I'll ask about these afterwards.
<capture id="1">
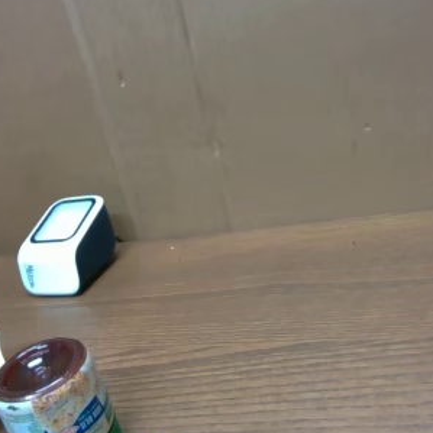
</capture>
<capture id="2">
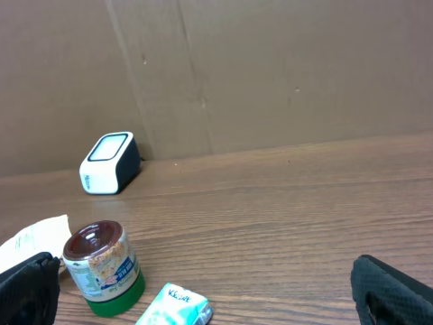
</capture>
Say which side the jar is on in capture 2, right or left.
left

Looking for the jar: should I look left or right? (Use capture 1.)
left

